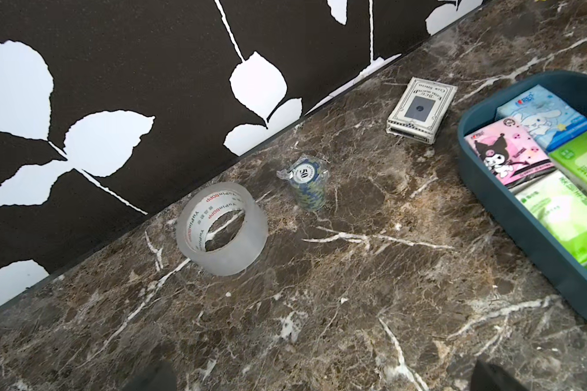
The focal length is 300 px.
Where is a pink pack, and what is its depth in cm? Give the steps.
Position in the image: (513, 156)
Endpoints: (488, 124), (531, 180)
Span in pixels = sqrt((531 - 488)**2 + (180 - 124)**2) = 71 px
Physical span ~ 7.1 cm
Depth = focal length * physical span / span in pixels = 300 * 7.1 / 71 = 30.0 cm
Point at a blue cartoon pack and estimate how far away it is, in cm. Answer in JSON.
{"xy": [555, 123], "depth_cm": 30.2}
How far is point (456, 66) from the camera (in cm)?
46.3
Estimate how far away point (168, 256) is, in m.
0.393
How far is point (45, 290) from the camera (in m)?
0.405
